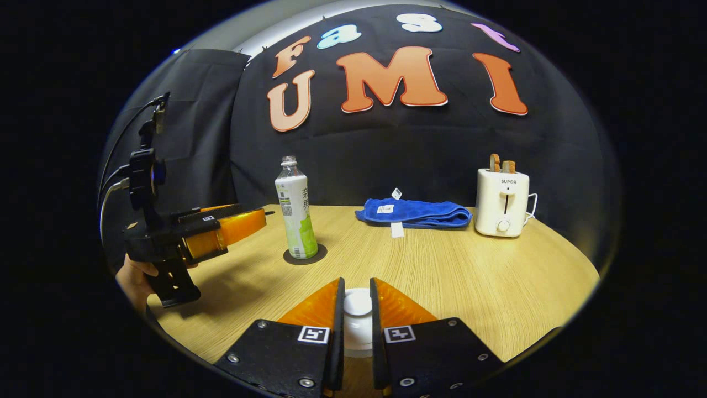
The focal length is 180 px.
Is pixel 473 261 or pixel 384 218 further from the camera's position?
pixel 384 218

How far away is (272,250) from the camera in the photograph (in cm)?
35.4

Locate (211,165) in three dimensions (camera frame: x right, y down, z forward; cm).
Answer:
(-80.6, -24.7, 71.7)

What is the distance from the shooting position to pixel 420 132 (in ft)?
1.542

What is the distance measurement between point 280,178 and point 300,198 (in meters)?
0.054

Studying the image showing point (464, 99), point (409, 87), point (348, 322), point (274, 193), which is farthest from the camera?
point (274, 193)

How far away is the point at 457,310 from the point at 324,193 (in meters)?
0.626

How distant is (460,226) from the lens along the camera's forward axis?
0.377 meters

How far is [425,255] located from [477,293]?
0.137 meters

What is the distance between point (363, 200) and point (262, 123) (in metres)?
0.656

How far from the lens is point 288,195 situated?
0.289m

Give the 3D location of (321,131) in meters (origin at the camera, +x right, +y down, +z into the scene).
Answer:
(-0.129, -0.307, 0.603)

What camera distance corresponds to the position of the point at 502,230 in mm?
267

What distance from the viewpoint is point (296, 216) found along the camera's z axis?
0.989 feet

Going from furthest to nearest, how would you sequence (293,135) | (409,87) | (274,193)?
(274,193) → (293,135) → (409,87)

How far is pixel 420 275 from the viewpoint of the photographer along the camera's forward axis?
233 millimetres

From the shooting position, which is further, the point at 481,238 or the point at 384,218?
the point at 384,218

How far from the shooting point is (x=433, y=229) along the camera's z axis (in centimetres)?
40.1

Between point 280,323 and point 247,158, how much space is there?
1.002 m

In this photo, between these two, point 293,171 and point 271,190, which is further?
point 271,190

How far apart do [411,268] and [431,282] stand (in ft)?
0.158

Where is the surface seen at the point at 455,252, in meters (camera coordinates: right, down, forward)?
(0.188, 0.103, 0.279)

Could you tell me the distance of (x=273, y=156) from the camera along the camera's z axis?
72.6cm
